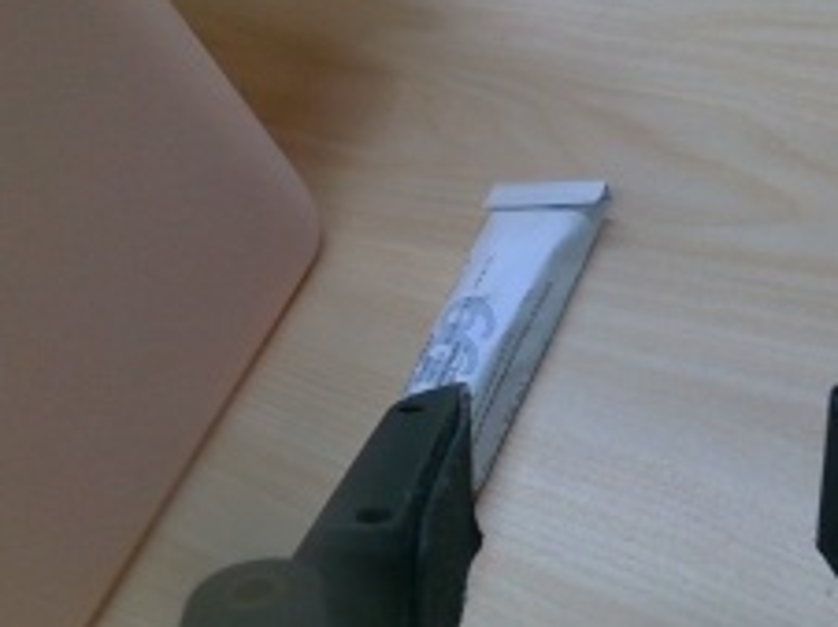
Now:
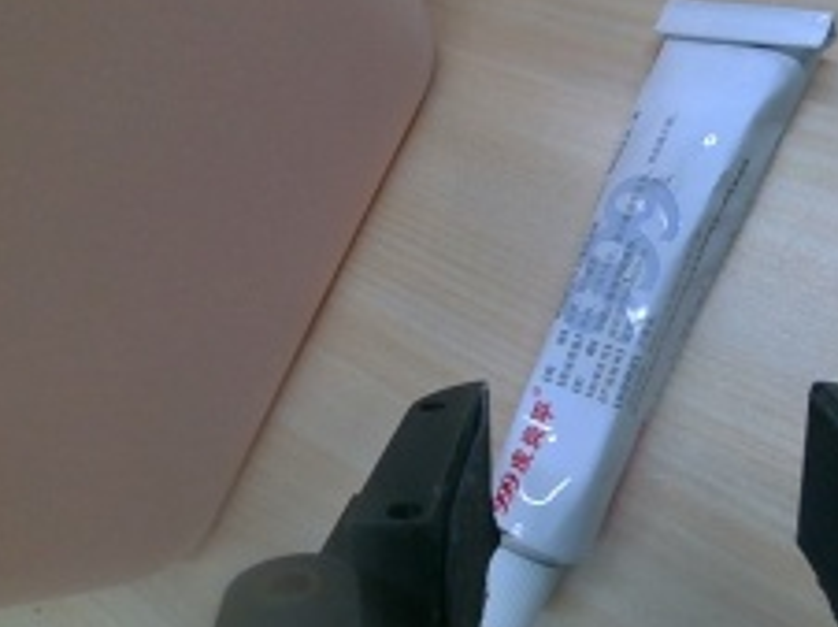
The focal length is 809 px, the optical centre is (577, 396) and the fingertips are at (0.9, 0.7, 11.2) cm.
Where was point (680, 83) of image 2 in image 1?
[499, 236]
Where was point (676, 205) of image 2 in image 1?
[493, 314]
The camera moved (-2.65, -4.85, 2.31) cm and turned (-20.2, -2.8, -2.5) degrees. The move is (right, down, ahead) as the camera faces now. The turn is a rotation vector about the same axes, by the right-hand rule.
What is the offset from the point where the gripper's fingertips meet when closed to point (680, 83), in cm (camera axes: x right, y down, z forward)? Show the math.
Match in image 1: (499, 236)
Lens distortion: small
Corrected for the turn = (499, 236) rotated by (20.2, 2.8, 2.5) degrees = (545, -99)
Parallax in y = -99 - 83 = -182 px
Pixels from centre = -99 - 396 = -495 px
Depth = (focal length × move down - pixels from centre × move ahead) / parallax = (809 × (-4.85) - (-495) × 2.31) / (-182) = (-3923.65 - (-1143.45)) / (-182) = -2780.2 / (-182) = 15.3 cm
Right of the camera = (x - centre x) × depth / focal length = (680 - 577) × 15.3 / 809 = 1.9 cm
Down from the camera = (y - centre y) × depth / focal length = (83 - 396) × 15.3 / 809 = -5.9 cm
From the fingertips = (right, down, depth) - fingertips = (1.9, -5.9, 15.3) - (0.9, 0.7, 11.2) = (1.0, -6.6, 4.1) cm
Between the fingers? no
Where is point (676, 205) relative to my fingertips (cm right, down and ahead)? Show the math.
Match in image 1: (493, 314)
Lens distortion: small
Corrected for the turn = (493, 314) rotated by (20.2, 2.8, 2.5) degrees = (537, -1)
Parallax in y = -1 - 205 = -206 px
Pixels from centre = -1 - 396 = -397 px
Depth = (focal length × move down - pixels from centre × move ahead) / parallax = (809 × (-4.85) - (-397) × 2.31) / (-206) = (-3923.65 - (-917.07)) / (-206) = -3006.58 / (-206) = 14.6 cm
Right of the camera = (x - centre x) × depth / focal length = (676 - 577) × 14.6 / 809 = 1.8 cm
Down from the camera = (y - centre y) × depth / focal length = (205 - 396) × 14.6 / 809 = -3.4 cm
From the fingertips = (right, down, depth) - fingertips = (1.8, -3.4, 14.6) - (0.9, 0.7, 11.2) = (0.9, -4.1, 3.4) cm
Between the fingers? no
